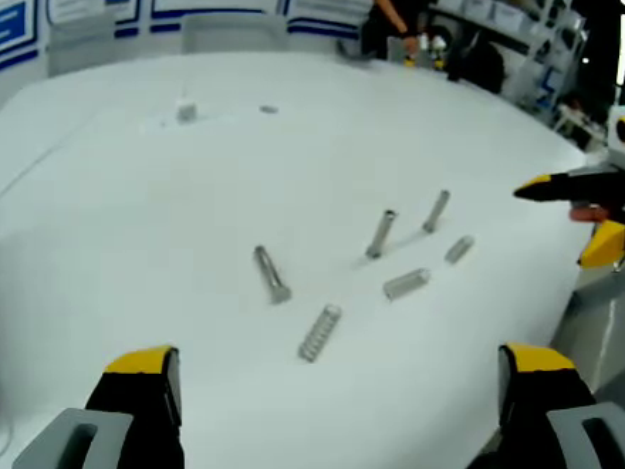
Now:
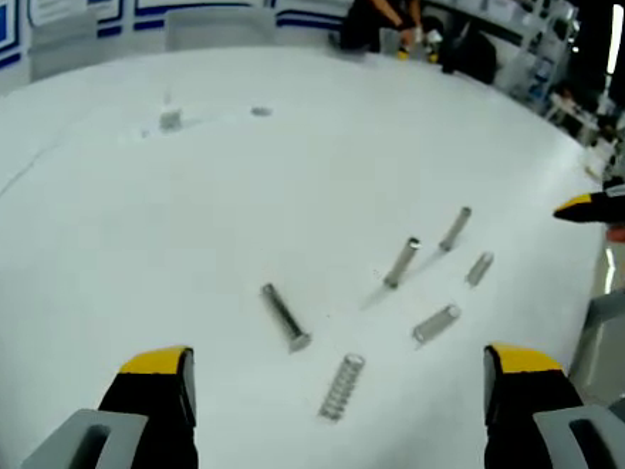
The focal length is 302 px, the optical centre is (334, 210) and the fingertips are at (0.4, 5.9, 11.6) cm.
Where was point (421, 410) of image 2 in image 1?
[388, 351]
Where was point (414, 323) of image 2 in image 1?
[384, 280]
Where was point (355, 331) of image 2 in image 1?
[335, 288]
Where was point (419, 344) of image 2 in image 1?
[389, 300]
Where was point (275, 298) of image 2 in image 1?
[264, 259]
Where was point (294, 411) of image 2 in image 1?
[274, 354]
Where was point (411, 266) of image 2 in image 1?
[390, 238]
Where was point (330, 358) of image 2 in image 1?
[310, 310]
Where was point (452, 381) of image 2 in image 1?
[419, 330]
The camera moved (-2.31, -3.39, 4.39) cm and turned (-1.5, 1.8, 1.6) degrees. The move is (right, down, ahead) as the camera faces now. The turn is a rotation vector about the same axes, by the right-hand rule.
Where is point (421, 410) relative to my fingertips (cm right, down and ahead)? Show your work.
Same point in image 1: (388, 351)
Lens distortion: too large to triangulate
Depth by eye ≈ 18.8 cm
Right of the camera ≈ 6.7 cm
Down from the camera ≈ 15.3 cm
From the fingertips = (right, down, depth) - fingertips = (6.7, 15.3, 18.8) - (0.4, 5.9, 11.6) = (6.3, 9.4, 7.2) cm
Is that point where the fingertips would close? no
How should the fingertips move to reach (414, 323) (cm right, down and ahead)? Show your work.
Same point in image 1: (384, 280)
Lens distortion: too large to triangulate
Depth by eye ≈ 25.2 cm
Right of the camera ≈ 7.2 cm
Down from the camera ≈ 10.2 cm
From the fingertips = (right, down, depth) - fingertips = (7.2, 10.2, 25.2) - (0.4, 5.9, 11.6) = (6.8, 4.3, 13.6) cm
Is that point where the fingertips would close? no
